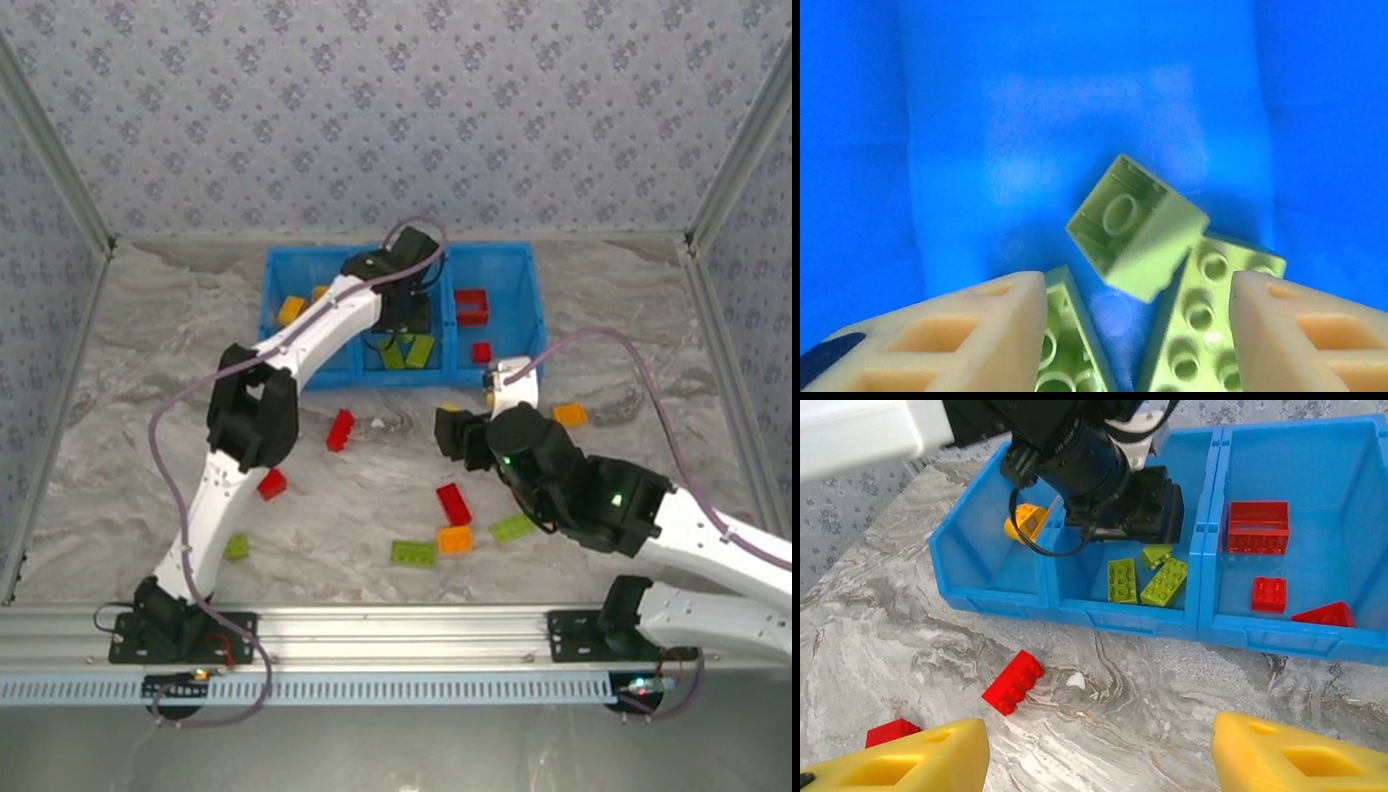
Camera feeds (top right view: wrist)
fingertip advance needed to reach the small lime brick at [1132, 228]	29 millimeters
